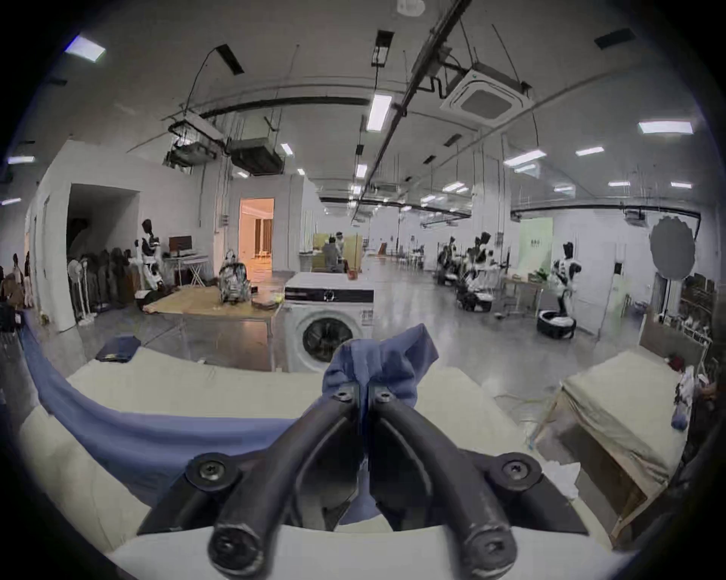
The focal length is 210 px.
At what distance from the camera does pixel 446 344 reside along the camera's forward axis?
256.9 centimetres

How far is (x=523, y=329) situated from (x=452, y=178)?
6.09m

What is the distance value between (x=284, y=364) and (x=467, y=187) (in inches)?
303.42

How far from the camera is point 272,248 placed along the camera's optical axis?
5.90m

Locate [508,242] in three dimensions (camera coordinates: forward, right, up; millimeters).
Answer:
(5550, 4487, 1482)

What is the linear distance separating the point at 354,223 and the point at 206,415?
7.46m

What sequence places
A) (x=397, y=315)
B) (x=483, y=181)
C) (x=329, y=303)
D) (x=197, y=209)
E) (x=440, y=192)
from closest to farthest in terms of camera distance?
1. (x=329, y=303)
2. (x=397, y=315)
3. (x=197, y=209)
4. (x=483, y=181)
5. (x=440, y=192)

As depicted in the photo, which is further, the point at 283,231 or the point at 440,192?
the point at 440,192

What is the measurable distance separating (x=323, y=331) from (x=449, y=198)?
7850 millimetres

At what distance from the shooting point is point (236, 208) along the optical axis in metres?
5.47

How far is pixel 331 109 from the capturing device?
4566 millimetres

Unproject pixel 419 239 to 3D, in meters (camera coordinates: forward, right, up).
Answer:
(7.381, 2.011, 1.813)

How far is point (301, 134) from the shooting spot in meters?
5.73

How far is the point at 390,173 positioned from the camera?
7.32 metres

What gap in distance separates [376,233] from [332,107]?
173.83 inches

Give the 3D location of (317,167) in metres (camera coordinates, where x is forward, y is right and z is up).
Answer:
(6.904, -1.658, 4.495)

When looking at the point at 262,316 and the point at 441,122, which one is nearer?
the point at 262,316

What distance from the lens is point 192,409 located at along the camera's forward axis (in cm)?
52.5

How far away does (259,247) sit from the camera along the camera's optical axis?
619.0 cm

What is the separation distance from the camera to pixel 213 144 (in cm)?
391.2

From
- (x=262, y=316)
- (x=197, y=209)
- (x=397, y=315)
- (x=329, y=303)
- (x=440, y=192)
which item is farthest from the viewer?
(x=440, y=192)

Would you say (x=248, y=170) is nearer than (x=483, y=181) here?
Yes

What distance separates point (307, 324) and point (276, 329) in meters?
0.24
